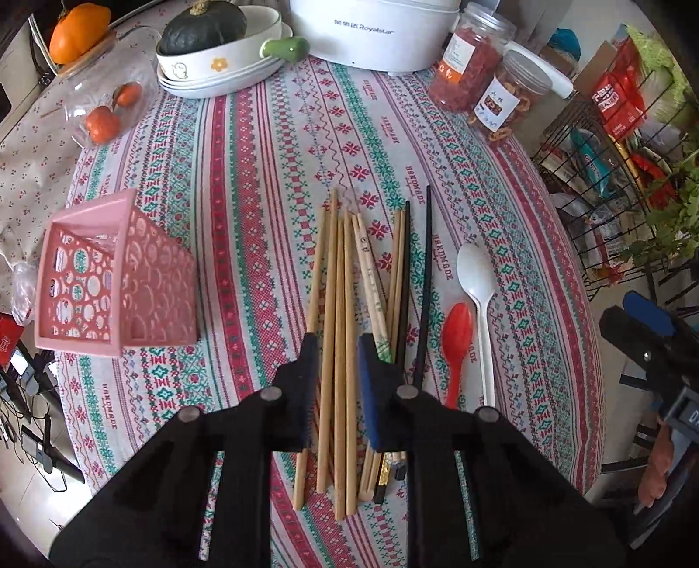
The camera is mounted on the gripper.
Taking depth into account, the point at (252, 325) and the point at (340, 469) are 12.2 cm apart.
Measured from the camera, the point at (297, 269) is 19.4 cm away.
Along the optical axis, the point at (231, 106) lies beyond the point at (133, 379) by 7.7 cm.
